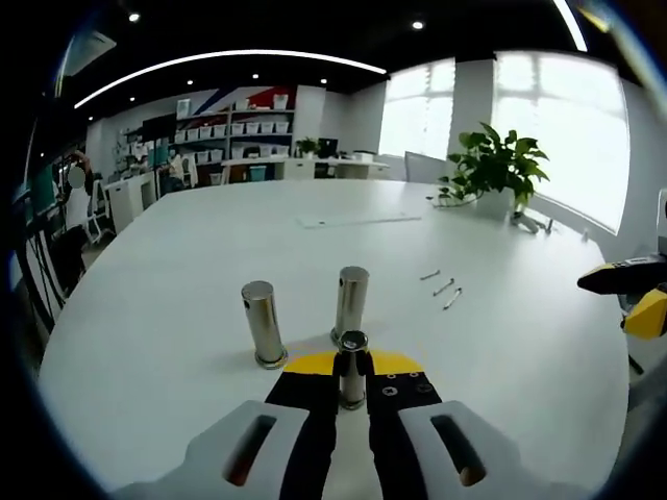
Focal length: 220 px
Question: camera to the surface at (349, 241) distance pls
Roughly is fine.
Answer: 36 cm

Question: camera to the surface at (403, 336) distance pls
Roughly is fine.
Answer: 18 cm

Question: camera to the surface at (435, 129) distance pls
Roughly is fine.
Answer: 278 cm

